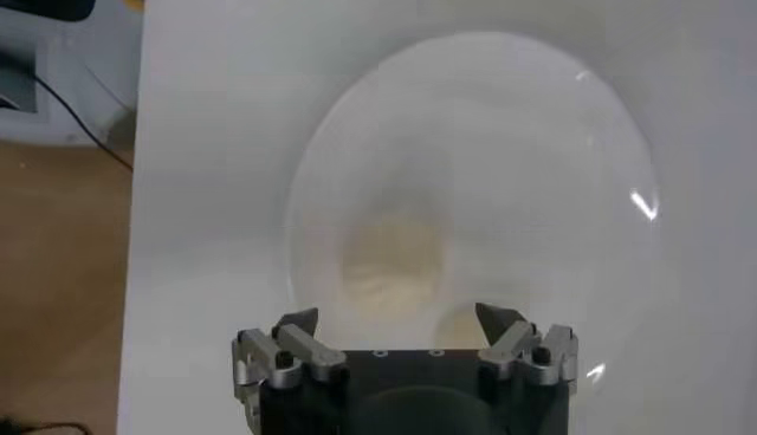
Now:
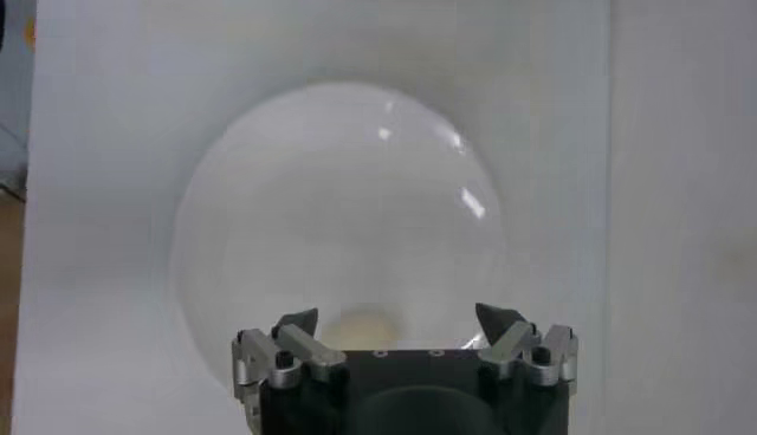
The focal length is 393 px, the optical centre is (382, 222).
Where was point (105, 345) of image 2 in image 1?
[209, 326]
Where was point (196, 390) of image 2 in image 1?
hidden
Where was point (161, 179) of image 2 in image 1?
[274, 145]
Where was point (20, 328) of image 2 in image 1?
[128, 299]
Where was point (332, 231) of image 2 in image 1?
[457, 217]
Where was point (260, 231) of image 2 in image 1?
[378, 212]
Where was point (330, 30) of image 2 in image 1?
out of view
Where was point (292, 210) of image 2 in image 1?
[414, 191]
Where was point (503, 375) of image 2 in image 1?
on the gripper
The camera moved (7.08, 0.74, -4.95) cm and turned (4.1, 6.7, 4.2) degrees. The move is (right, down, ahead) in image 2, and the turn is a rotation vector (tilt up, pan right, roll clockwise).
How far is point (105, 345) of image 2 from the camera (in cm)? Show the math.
Same point in image 1: (209, 326)
Lens distortion: small
With the camera's turn undone = (209, 326) rotated by (-4.1, -6.7, -4.2) degrees = (156, 380)
Disparity in x = 156 - 105 = 51 px
Pixels from centre = 156 - 382 = -226 px
Depth = (focal length * move right - pixels from centre * move ahead) / disparity = (393 * 7.08 - (-226) * (-4.95)) / 51 = (2782.44 - 1118.7) / 51 = 1663.74 / 51 = 32.6 cm
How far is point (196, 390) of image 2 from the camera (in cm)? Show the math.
Same point in image 1: hidden, so can't triangulate
Estimated depth ~ 33.9 cm
